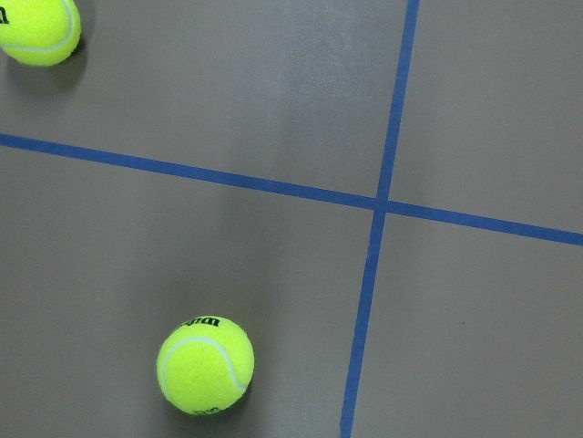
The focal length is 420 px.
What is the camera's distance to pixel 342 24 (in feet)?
1.212

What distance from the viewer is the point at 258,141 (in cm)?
36.0

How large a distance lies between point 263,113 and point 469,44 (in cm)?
19.0

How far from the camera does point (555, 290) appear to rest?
1.142 ft

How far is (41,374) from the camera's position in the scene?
1.125 feet

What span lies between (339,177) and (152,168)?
6.26 inches

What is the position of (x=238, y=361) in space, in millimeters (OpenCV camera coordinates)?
(-37, 99, 288)

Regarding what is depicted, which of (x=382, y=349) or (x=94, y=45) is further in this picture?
(x=94, y=45)

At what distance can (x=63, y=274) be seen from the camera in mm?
350

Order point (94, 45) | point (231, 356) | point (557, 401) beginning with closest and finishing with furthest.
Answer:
1. point (231, 356)
2. point (557, 401)
3. point (94, 45)

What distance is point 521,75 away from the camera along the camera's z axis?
0.365m

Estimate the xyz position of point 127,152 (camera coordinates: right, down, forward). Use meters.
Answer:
(-0.141, -0.055, 0.359)

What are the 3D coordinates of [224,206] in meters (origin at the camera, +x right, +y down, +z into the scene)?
(-0.057, -0.009, 0.355)

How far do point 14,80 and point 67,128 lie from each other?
0.065 metres

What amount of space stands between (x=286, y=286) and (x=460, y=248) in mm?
149

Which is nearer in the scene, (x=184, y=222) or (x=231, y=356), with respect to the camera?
(x=231, y=356)

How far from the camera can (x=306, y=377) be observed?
13.47 inches

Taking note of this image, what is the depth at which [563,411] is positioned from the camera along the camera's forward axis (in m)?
0.340

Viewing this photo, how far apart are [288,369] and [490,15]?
351 millimetres

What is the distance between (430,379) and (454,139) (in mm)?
201

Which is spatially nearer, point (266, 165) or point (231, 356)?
point (231, 356)

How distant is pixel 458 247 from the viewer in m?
0.351

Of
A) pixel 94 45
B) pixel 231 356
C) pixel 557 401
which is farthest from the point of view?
pixel 94 45
